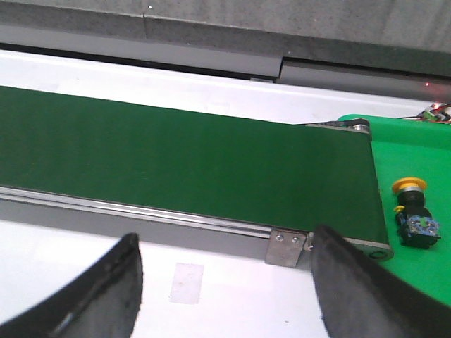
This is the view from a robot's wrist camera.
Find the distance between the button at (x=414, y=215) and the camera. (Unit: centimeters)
Approximately 39 centimetres.
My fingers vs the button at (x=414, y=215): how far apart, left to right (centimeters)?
21 centimetres right, more or less.
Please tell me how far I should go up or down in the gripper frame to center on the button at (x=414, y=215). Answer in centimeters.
Shift 12 centimetres down.
